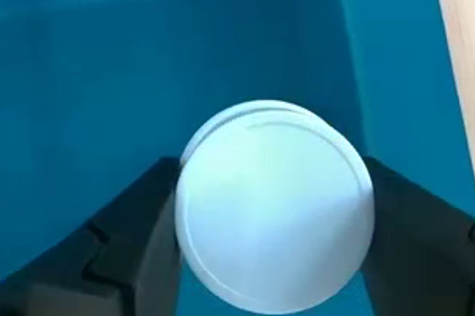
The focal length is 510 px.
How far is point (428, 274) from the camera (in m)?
0.069
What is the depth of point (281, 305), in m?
0.092
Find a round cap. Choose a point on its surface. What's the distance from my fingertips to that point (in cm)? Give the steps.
Where the fingertips would meet: at (279, 184), depth ≈ 10.9 cm
Round cap: at (275, 201), depth ≈ 9.1 cm
Ahead = object depth - fingertip depth = 9.1 - 10.9 = -1.8 cm
Right of the fingertips ≈ -0.2 cm
Down from the fingertips ≈ 0.0 cm
Total distance = √(ahead² + right² + down²) = √((-1.8)² + (-0.2)² + 0.0²) = 1.8 cm
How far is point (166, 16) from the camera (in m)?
0.210
